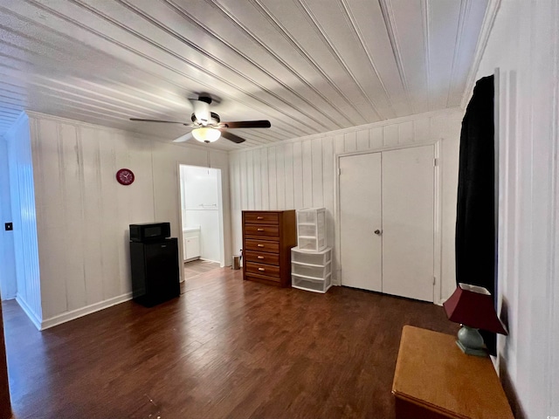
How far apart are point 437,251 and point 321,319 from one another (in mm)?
1734

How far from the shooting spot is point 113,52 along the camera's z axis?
162 centimetres

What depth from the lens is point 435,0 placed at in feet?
4.14

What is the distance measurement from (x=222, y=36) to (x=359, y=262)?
3.27m

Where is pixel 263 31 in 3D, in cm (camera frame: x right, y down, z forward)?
(-10, -111, 147)

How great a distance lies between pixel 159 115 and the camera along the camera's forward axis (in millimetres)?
2871

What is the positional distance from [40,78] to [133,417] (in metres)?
2.64

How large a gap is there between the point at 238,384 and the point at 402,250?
2.61m

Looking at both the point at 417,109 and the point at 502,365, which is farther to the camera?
the point at 417,109

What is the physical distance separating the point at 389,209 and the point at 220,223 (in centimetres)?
324

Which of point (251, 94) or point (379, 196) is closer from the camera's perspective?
point (251, 94)

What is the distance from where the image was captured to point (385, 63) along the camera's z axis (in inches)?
73.5

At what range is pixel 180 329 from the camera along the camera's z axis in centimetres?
258

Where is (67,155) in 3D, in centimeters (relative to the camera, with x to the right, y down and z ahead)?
(-261, -66, 290)

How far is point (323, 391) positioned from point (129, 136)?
3.93m

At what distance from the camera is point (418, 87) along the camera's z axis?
2328 millimetres

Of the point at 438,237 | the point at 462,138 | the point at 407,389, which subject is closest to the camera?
the point at 407,389

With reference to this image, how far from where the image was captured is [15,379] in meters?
1.89

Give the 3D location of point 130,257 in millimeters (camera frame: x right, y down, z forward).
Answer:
(-2195, 702, 3473)

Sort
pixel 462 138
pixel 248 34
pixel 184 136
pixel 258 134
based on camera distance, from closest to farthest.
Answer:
pixel 248 34 → pixel 462 138 → pixel 184 136 → pixel 258 134

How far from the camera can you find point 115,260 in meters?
3.35

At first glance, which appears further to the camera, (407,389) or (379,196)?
(379,196)

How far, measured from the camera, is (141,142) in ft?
11.9
